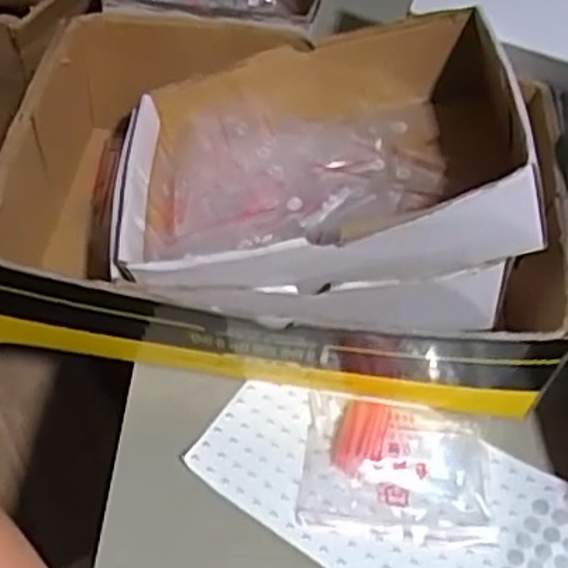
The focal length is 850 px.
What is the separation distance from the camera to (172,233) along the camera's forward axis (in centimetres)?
54.7

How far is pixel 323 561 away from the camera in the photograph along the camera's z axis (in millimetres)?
493

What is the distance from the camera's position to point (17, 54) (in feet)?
2.366

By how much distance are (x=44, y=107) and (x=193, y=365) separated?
0.664 ft

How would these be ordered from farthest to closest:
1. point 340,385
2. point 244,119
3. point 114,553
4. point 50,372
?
point 50,372, point 244,119, point 340,385, point 114,553

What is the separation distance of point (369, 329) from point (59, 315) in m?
0.184

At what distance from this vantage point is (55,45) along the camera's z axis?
1.797 feet

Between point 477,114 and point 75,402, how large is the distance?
64.5 centimetres

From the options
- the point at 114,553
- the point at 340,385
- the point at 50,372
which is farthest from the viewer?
the point at 50,372

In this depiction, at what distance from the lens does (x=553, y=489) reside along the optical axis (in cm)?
52.1

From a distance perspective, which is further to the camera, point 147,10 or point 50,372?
point 50,372

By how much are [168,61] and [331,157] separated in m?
0.140

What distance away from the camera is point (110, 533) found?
1.631ft

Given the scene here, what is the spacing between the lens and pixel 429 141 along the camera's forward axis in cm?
56.2

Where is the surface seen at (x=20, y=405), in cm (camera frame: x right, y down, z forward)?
(-31.7, 14.5, 102.3)

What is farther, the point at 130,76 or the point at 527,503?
the point at 130,76

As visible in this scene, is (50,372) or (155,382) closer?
(155,382)

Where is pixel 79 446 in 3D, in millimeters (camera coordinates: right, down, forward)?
(-242, 192, 1011)

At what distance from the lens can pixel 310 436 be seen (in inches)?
21.12

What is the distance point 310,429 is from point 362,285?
0.363 ft

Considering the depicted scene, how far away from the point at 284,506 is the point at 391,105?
0.284 metres

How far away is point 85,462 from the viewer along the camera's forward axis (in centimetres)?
101.0

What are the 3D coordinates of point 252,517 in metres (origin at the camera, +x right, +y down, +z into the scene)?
(-0.018, 0.138, 0.508)
